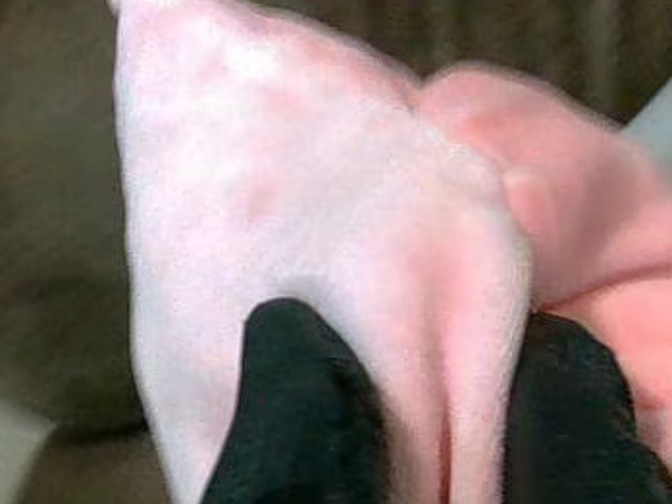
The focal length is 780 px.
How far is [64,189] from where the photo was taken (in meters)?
0.494

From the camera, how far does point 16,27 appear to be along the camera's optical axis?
1.581ft

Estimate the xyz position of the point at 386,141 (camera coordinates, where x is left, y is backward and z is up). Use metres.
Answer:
(-0.008, -0.117, 0.016)

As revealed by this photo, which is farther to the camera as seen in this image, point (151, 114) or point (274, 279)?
point (151, 114)

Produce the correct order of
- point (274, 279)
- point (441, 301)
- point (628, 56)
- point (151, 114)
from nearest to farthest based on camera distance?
point (441, 301)
point (274, 279)
point (151, 114)
point (628, 56)

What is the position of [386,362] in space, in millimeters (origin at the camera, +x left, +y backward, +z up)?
(-5, -77, -11)

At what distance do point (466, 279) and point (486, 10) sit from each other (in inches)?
16.20

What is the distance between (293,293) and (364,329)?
0.019 meters

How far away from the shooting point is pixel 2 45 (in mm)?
480

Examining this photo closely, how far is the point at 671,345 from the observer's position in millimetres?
111

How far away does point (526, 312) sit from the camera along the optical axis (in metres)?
0.083

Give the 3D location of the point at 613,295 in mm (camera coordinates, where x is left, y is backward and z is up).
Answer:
(-43, -119, -7)

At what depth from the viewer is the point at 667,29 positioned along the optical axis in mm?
423

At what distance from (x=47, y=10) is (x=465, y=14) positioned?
0.253 m

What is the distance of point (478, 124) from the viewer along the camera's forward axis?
0.126m

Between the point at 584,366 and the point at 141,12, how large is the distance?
140 mm

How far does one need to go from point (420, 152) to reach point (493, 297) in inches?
1.32

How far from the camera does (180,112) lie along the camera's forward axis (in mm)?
155

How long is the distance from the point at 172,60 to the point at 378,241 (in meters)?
0.094

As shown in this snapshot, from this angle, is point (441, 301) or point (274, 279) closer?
point (441, 301)

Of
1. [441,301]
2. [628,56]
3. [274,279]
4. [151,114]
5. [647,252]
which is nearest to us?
[441,301]

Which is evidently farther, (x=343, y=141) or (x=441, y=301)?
(x=343, y=141)

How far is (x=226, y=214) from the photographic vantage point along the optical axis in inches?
5.07
